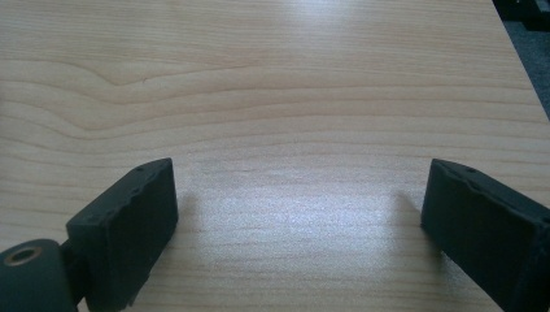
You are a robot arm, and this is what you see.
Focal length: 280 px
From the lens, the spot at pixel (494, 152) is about 12 centimetres away.
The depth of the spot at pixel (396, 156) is 12 centimetres.
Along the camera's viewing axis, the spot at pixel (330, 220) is 11 centimetres out.
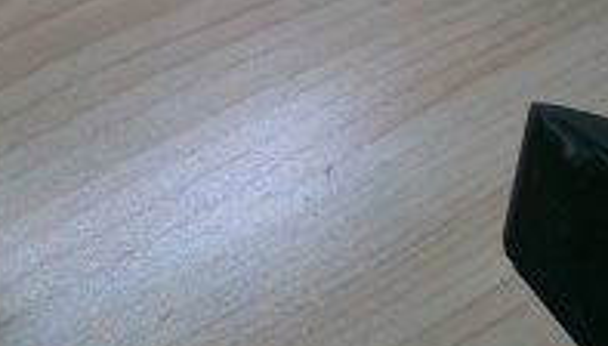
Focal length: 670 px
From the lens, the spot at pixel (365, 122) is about 16 centimetres away.
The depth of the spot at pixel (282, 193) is 15 centimetres.
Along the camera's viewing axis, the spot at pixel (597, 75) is 20 centimetres out.
